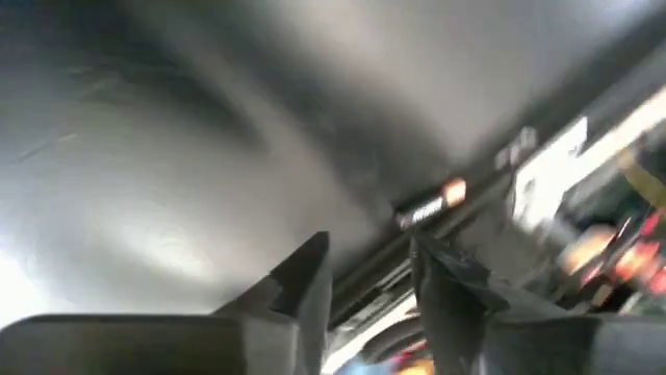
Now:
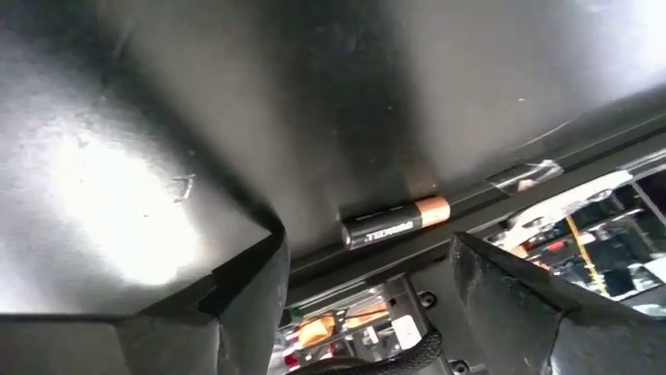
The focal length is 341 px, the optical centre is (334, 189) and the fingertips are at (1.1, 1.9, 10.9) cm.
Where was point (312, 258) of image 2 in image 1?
[381, 250]
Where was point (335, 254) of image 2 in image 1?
[397, 239]
